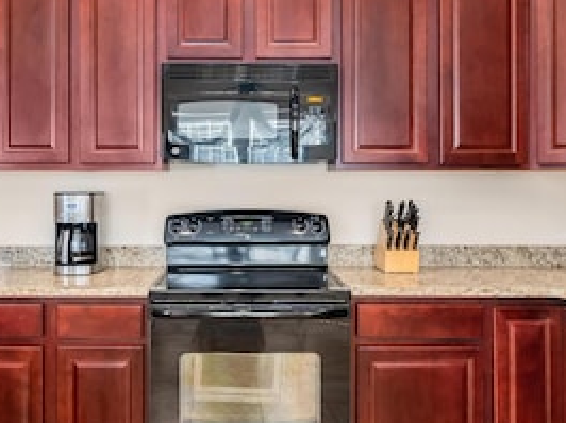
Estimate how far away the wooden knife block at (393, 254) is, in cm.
285.0
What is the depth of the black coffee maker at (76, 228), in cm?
287.7
